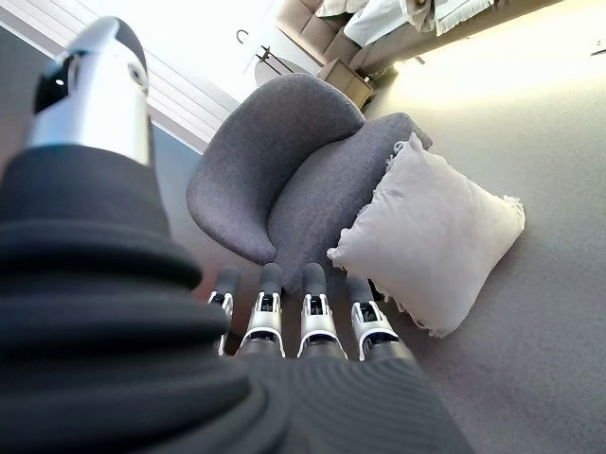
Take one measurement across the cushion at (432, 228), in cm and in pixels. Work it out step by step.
True size ≈ 33.2 cm
Endpoints: (390, 294), (465, 178)
Size in pixels = √((465 − 390)² + (294 − 178)²) = 138 px
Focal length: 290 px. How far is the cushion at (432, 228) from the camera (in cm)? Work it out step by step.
Depth = focal length × true size ÷ size in pixels = 290 × 33.2 ÷ 138 = 69.8 cm
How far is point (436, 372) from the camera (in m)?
0.696
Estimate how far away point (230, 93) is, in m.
2.052
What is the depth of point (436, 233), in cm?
67.6
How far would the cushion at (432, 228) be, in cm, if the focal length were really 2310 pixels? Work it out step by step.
Depth = focal length × true size ÷ size in pixels = 2310 × 33.2 ÷ 138 = 555.7 cm
